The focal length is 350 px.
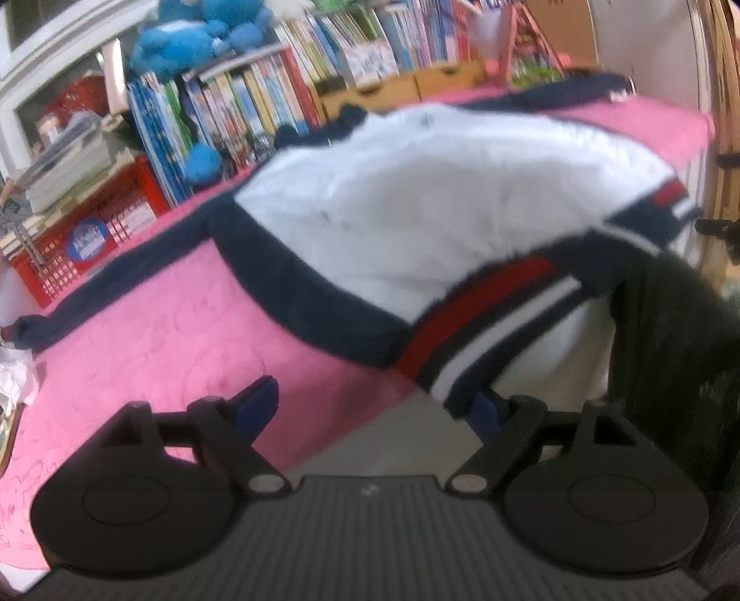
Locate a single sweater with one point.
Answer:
[416, 184]

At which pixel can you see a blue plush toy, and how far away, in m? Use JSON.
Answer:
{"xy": [184, 41], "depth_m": 0.445}

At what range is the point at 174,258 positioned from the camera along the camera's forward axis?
358 mm

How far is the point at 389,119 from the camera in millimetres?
533

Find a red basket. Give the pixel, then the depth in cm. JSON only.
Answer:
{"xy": [107, 230], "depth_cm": 50.1}

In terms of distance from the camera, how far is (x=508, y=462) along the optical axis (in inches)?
2.53

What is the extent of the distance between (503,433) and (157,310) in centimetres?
30.2

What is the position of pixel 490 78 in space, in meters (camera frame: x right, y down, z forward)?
(0.301, -0.542, 0.690)

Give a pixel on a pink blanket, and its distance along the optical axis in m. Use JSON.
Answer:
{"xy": [162, 315], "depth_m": 0.266}

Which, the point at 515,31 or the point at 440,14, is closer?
the point at 515,31

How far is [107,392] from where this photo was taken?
0.203 metres

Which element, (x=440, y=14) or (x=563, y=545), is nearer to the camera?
(x=563, y=545)

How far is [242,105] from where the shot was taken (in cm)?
59.0

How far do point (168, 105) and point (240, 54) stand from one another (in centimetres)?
18.2

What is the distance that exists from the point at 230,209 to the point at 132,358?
225mm

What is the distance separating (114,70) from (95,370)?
53.8 cm

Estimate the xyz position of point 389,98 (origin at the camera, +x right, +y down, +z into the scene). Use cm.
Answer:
(4.6, -44.4, 67.7)

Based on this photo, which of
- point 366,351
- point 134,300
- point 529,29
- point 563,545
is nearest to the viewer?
point 563,545

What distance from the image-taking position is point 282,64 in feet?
1.892

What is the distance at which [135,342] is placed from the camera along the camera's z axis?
24.3 cm

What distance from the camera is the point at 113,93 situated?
0.403 metres
